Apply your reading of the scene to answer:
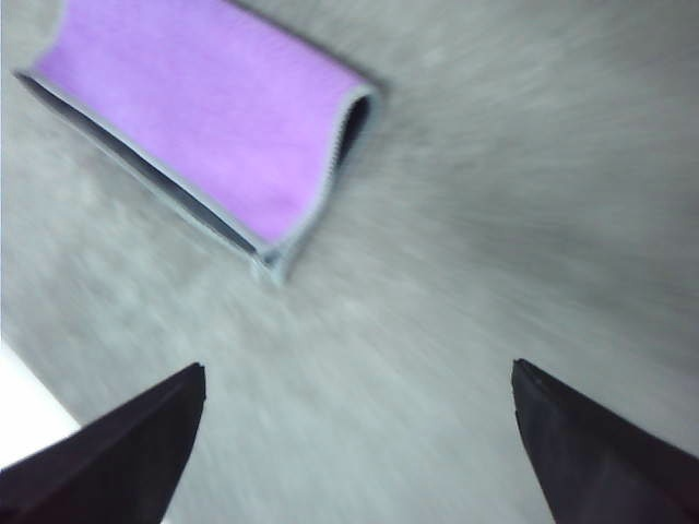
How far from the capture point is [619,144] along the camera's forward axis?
0.202m

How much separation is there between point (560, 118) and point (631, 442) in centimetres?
16.2

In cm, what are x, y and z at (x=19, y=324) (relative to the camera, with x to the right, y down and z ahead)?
(-24.7, 4.7, 36.0)

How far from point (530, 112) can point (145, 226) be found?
23.5 cm

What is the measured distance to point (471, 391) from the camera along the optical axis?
0.716 ft

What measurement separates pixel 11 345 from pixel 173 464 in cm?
33.4

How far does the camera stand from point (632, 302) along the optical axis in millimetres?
195

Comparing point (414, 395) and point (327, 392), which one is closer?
point (414, 395)

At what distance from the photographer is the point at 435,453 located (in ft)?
0.732

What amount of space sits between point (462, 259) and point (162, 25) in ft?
0.794

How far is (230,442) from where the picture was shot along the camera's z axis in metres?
0.272

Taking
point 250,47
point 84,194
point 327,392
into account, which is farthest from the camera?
point 84,194

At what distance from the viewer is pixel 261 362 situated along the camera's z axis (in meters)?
0.268

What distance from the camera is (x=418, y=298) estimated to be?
23.2 cm

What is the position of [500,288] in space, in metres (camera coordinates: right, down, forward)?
(0.062, 0.012, 0.217)

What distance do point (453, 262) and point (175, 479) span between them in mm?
153

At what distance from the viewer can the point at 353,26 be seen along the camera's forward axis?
261 millimetres

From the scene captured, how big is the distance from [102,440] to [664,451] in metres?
0.095

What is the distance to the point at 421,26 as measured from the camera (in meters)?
0.244

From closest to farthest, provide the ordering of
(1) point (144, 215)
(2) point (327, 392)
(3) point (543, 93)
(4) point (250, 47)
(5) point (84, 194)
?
(3) point (543, 93), (2) point (327, 392), (4) point (250, 47), (1) point (144, 215), (5) point (84, 194)

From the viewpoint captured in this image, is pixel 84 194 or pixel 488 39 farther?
pixel 84 194

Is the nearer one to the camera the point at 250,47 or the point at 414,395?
the point at 414,395

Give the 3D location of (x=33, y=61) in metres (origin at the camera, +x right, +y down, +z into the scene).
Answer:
(-0.247, -0.151, 0.374)
